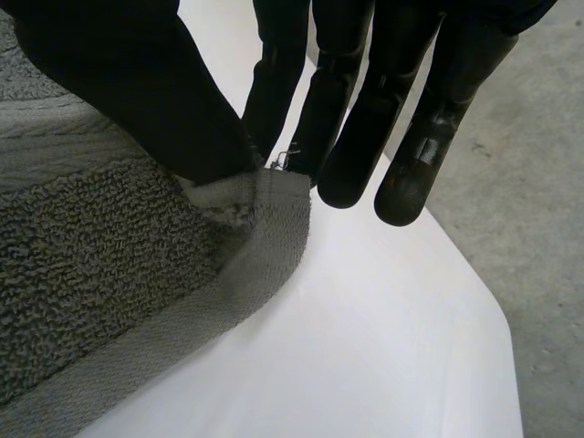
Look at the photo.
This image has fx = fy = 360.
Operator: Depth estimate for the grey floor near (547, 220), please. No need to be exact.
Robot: About 479 mm.
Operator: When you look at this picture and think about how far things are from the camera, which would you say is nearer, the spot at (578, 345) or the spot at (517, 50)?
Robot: The spot at (517, 50).
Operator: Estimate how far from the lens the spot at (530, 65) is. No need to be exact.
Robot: About 432 mm.
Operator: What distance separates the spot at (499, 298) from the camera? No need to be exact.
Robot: About 542 mm.
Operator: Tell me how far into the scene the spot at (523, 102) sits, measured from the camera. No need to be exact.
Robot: About 448 mm.
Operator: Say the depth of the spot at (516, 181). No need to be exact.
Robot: About 480 mm.
